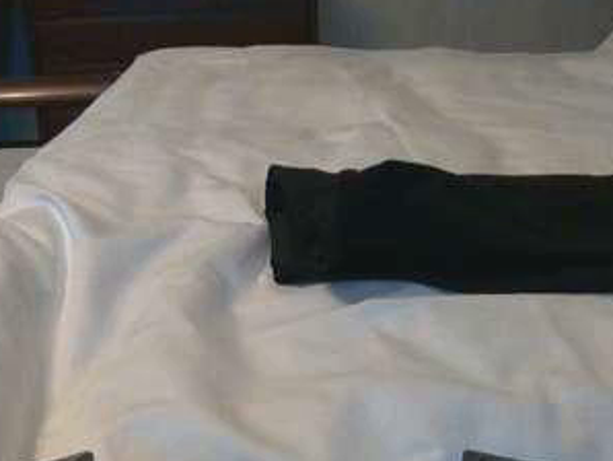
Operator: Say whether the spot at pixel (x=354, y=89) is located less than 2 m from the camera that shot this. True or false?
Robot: True.
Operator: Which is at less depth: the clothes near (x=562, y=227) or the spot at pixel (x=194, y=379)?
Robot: The spot at pixel (x=194, y=379) is the nearer one.
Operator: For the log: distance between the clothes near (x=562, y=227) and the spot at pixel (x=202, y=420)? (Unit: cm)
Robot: It comes to 28.9 cm.
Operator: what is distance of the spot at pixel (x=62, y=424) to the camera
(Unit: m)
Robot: That's 0.364 m.
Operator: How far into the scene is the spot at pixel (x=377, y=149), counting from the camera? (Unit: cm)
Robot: Approximately 80.1 cm.
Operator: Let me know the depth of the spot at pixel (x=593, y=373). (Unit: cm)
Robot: Looks like 37.5 cm.
